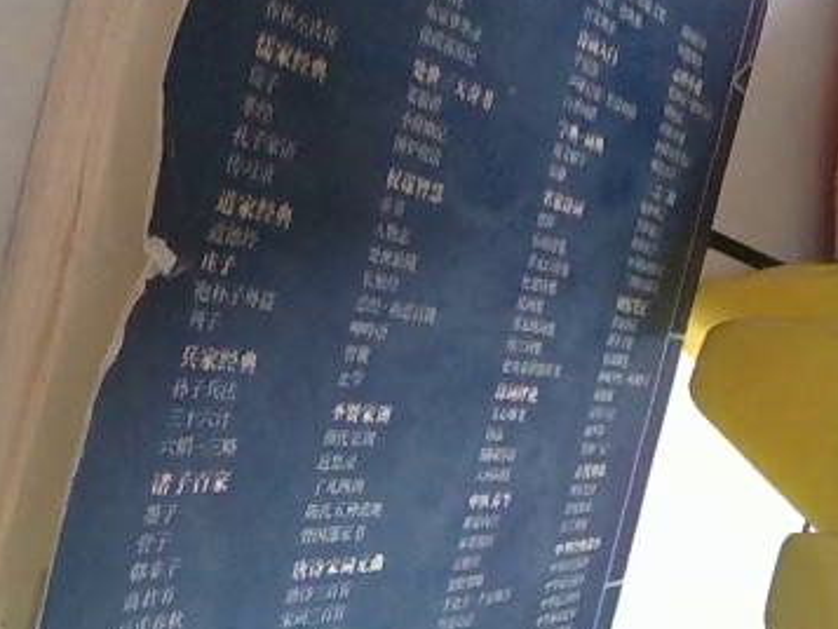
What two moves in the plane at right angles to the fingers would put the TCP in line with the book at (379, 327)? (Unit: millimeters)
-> Right by 5 mm and up by 8 mm.
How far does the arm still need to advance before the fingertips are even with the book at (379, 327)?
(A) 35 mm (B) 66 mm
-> A
